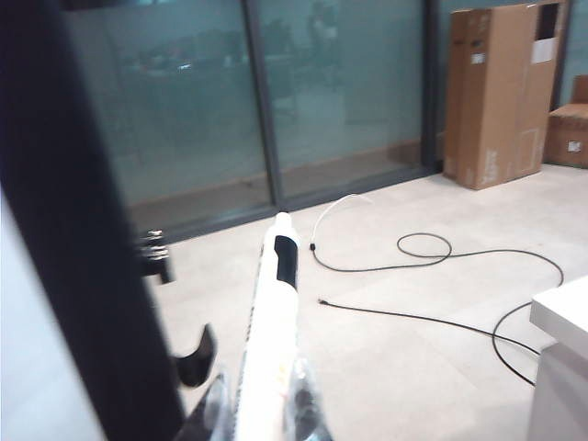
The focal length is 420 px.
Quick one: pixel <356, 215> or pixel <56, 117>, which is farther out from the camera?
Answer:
pixel <356, 215>
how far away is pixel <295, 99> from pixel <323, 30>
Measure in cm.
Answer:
38
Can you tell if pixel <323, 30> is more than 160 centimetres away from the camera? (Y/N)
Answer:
Y
